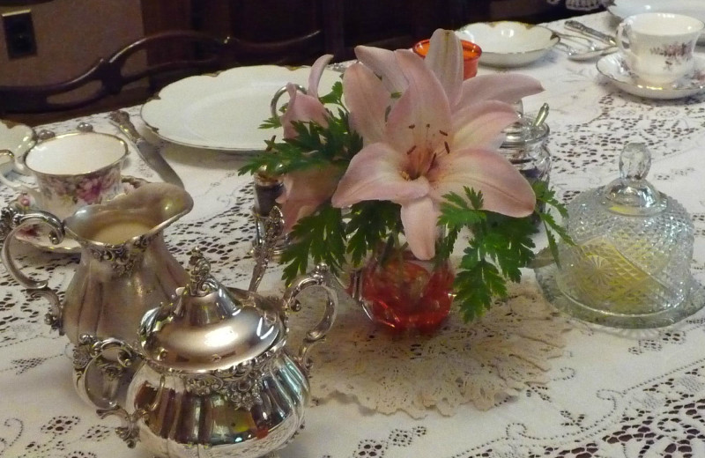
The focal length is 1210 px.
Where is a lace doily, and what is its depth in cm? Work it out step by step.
Position in the image: (434, 357)
Endpoints: (313, 367), (561, 343)
Apparent span = √((561 − 313)² + (367 − 343)²) = 249 px
Actual span ≈ 21.0 cm
Depth = focal length × actual span / apparent span = 1210 × 21.0 / 249 = 102.0 cm
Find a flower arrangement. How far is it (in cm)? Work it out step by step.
Position in the image: (409, 169)
Endpoints: (266, 121), (565, 235)
Apparent span = √((565 − 266)² + (235 − 121)²) = 320 px
Actual span ≈ 25.3 cm
Depth = focal length × actual span / apparent span = 1210 × 25.3 / 320 = 95.7 cm
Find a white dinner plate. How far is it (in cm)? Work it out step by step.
Position in the image: (226, 107)
Endpoints: (148, 125), (338, 79)
Apparent span = √((338 − 148)² + (125 − 79)²) = 195 px
Actual span ≈ 23.7 cm
Depth = focal length × actual span / apparent span = 1210 × 23.7 / 195 = 147.1 cm
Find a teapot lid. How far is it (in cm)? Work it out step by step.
Position in the image: (210, 326)
Endpoints: (139, 335), (282, 317)
Apparent span = √((282 − 139)² + (335 − 317)²) = 144 px
Actual span ≈ 10.3 cm
Depth = focal length × actual span / apparent span = 1210 × 10.3 / 144 = 86.5 cm
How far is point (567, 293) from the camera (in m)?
1.087
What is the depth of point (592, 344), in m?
1.031
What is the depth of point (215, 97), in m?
1.498
